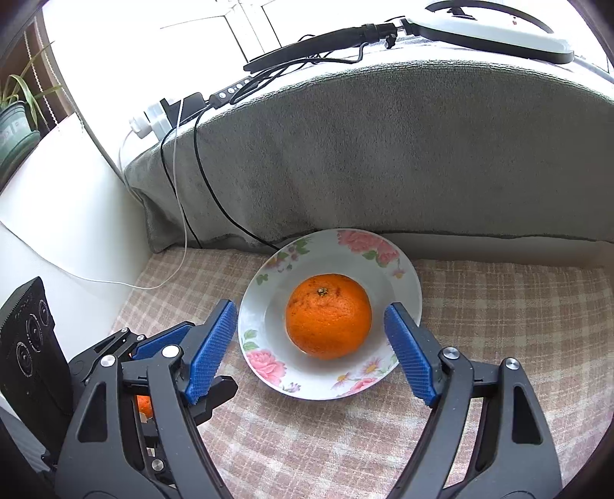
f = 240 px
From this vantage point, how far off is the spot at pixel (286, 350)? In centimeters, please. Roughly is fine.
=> 21 centimeters
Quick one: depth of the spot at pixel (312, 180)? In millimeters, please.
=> 226 millimeters
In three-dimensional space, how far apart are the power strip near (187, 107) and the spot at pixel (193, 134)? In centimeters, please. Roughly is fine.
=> 12 centimeters
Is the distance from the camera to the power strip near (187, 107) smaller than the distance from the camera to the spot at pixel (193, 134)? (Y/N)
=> N
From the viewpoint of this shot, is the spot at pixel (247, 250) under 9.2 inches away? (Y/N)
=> N
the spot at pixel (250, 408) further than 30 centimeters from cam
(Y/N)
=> N
